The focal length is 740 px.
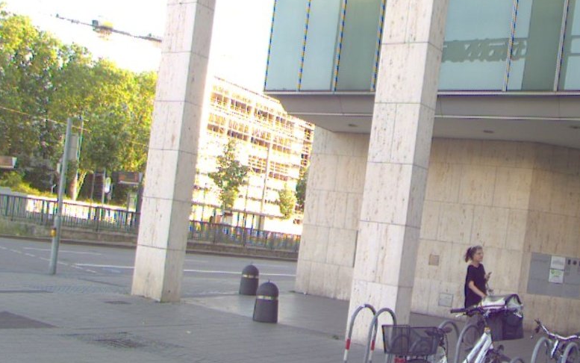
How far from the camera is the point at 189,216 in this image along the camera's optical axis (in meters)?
14.7

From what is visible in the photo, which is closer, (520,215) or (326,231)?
(520,215)

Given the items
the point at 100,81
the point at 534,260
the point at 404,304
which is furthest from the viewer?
the point at 100,81

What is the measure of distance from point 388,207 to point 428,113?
1.54 metres

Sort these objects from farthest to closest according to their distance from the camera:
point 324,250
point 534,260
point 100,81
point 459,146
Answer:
point 100,81, point 324,250, point 459,146, point 534,260

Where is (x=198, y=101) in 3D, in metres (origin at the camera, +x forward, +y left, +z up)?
(14.73, 1.73, 1.46)

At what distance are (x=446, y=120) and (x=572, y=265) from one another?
14.9 feet

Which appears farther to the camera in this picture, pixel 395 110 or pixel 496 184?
pixel 496 184

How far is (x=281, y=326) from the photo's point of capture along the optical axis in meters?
12.8

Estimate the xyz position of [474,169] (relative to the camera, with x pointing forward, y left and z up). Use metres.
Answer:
(17.18, -4.37, 0.28)

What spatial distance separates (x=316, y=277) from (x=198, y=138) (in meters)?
5.99

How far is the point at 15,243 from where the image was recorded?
26.2m

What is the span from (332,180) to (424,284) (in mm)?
3694

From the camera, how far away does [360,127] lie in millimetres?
17850

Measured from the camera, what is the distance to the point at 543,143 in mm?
16269

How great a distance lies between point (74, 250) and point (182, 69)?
48.1 ft

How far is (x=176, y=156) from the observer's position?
14.4 metres

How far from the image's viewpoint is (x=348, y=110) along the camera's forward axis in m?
16.6

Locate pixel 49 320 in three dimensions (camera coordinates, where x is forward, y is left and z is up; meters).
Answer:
(10.68, 3.37, -1.91)

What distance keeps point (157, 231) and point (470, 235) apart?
722 centimetres

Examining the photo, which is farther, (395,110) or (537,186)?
(537,186)

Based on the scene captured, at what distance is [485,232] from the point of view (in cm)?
1680

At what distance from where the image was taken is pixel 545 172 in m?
16.4
